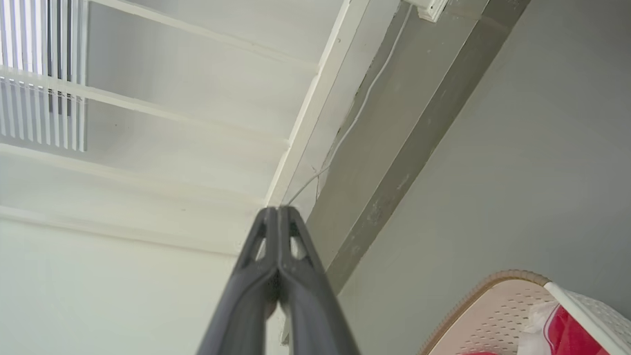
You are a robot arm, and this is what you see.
**Question:** Can you tell how far pixel 606,199 is from the camera in cm?
**Answer:** Roughly 43.9 cm from the viewpoint.

**Question:** Can you tell how far pixel 335,135 is from the camera in cm?
**Answer:** Roughly 106.4 cm from the viewpoint.

**Question:** Can you tell how far pixel 95,212 is from the camera in cm?
**Answer:** Roughly 88.7 cm from the viewpoint.

**Question:** Can you tell how far pixel 137,323 is from the camera in cm?
**Answer:** Roughly 87.1 cm from the viewpoint.

**Question:** Can you tell how far pixel 137,151 is from the camera in cm?
**Answer:** Roughly 96.9 cm from the viewpoint.

**Question:** Can you tell how far pixel 510,68 is from the camera in cm?
**Answer:** Roughly 61.4 cm from the viewpoint.

